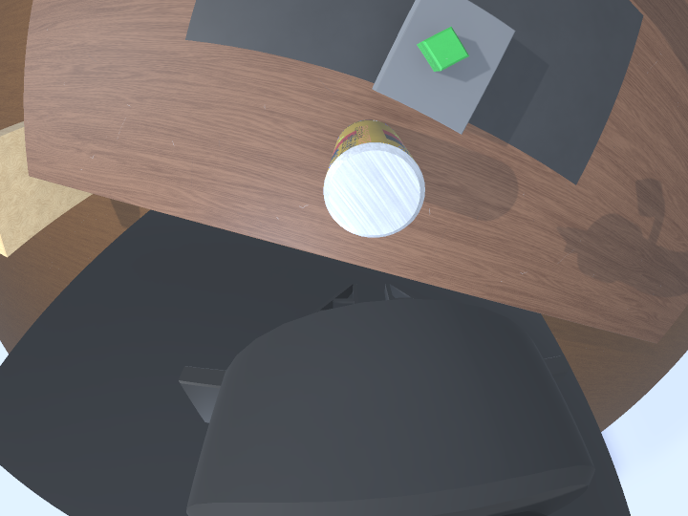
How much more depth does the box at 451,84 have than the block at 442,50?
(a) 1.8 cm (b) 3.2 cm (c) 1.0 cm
b
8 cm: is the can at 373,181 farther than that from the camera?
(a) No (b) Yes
b
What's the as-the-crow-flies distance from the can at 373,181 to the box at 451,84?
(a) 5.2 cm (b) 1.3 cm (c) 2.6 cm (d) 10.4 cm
d
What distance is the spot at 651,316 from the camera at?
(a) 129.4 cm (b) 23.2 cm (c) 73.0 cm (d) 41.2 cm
d
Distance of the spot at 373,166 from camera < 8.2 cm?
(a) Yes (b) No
b
